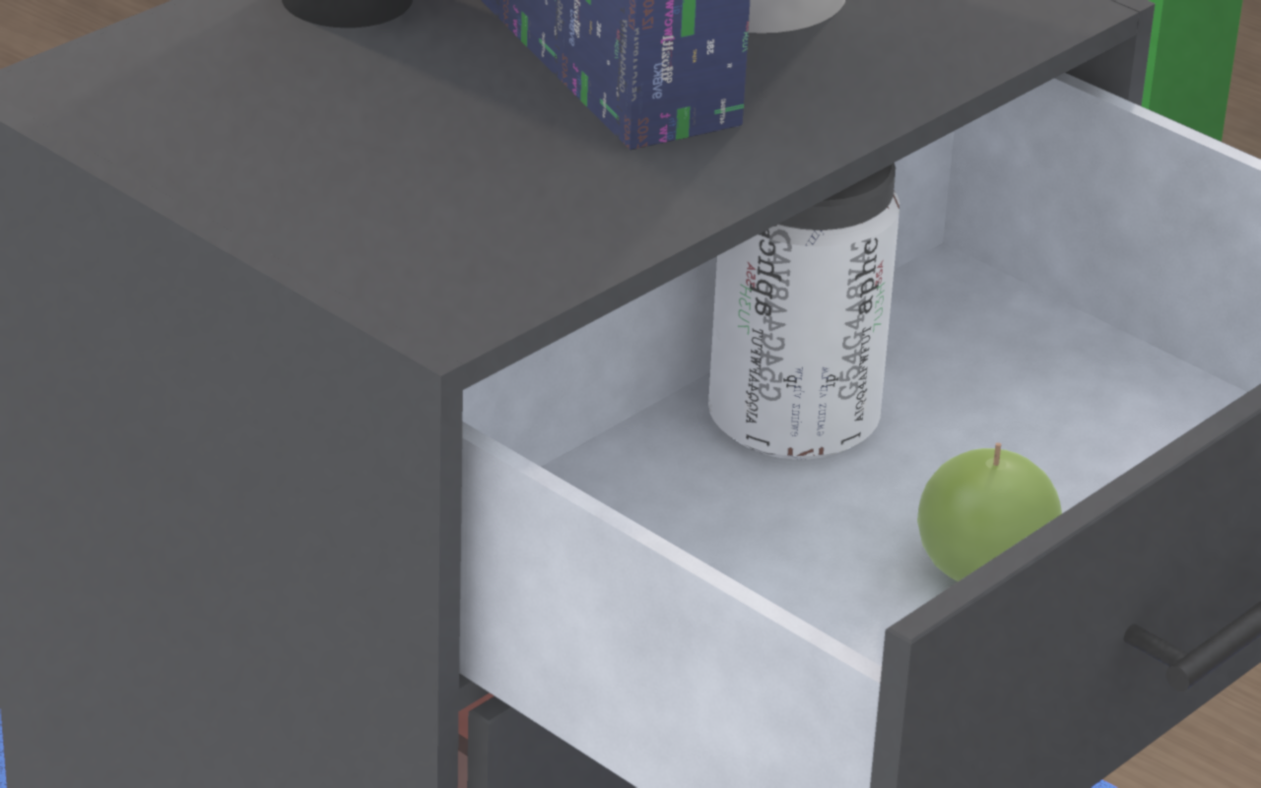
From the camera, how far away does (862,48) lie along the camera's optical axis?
61.67 inches

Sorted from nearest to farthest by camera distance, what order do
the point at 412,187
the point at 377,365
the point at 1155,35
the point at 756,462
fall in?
the point at 377,365
the point at 412,187
the point at 756,462
the point at 1155,35

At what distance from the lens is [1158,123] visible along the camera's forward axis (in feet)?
5.263

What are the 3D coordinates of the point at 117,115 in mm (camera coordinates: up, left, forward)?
(119, 219, 1490)

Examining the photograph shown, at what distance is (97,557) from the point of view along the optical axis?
1566 millimetres

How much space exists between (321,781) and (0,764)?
67.3 cm

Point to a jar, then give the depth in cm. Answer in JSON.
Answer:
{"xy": [807, 325], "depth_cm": 152.1}

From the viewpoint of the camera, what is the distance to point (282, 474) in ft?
4.706

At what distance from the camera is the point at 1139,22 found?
1610 millimetres

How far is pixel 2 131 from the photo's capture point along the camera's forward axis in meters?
1.483

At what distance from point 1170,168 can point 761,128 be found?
220 mm

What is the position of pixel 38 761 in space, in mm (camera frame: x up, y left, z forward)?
(-177, 285, 1681)

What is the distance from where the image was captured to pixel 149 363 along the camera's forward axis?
1473 mm

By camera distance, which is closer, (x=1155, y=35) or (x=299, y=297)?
(x=299, y=297)

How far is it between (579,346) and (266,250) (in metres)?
0.188

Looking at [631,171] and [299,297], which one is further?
[631,171]

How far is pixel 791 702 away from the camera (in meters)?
1.291

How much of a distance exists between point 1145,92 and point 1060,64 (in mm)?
1568
